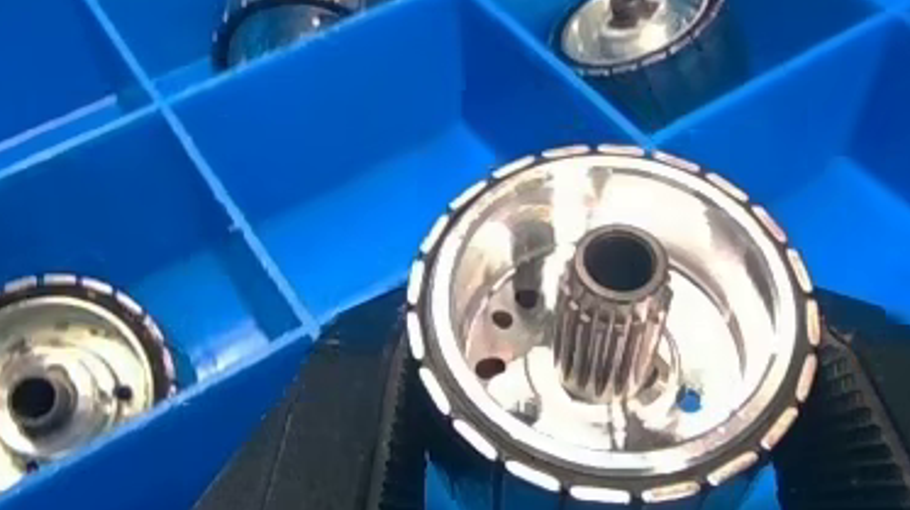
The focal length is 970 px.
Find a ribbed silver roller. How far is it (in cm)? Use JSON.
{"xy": [618, 316], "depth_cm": 8.0}
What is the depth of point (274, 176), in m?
0.17
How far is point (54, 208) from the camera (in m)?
0.15
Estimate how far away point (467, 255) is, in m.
0.09
